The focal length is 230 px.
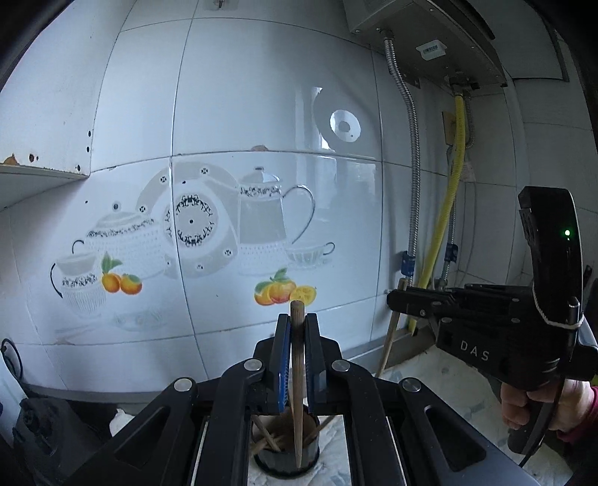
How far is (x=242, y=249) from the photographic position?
30.1cm

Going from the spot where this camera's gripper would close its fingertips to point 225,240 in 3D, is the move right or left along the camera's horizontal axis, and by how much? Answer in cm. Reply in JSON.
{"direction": "left", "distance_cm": 9.7}

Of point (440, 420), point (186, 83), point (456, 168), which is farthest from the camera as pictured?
point (456, 168)

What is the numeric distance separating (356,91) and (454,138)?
30.7 centimetres

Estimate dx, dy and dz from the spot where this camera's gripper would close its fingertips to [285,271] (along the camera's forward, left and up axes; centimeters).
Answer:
(20.4, 2.0, 1.8)

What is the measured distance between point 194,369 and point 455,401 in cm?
52.7

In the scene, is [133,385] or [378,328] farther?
[378,328]

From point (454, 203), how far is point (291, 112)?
37.8 centimetres

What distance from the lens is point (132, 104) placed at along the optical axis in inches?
7.34

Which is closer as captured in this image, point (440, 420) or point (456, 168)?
point (440, 420)

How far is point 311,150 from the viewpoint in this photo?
0.303 m

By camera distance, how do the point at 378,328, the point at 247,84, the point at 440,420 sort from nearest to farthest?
1. the point at 440,420
2. the point at 247,84
3. the point at 378,328

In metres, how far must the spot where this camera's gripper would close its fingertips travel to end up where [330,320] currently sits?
0.278

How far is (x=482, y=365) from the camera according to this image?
0.080 m

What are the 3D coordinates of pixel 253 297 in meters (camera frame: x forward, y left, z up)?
(0.324, 0.067, -0.054)

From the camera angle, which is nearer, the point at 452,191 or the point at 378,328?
the point at 452,191

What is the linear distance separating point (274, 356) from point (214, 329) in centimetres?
26.3

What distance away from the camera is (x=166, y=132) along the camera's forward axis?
0.221 metres

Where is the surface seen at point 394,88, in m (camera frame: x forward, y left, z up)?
(0.328, -0.186, 0.337)

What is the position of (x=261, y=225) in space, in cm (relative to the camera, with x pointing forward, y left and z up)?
(30.4, 5.1, 4.6)

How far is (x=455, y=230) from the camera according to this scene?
0.494m

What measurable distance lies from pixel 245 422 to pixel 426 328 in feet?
1.844

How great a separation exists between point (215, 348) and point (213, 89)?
14.74 inches

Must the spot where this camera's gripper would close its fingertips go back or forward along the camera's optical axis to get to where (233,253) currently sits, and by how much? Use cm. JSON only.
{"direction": "forward", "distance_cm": 16.7}

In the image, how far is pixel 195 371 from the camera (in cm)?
31.5

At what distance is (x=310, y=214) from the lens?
328 mm

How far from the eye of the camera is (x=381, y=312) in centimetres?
44.3
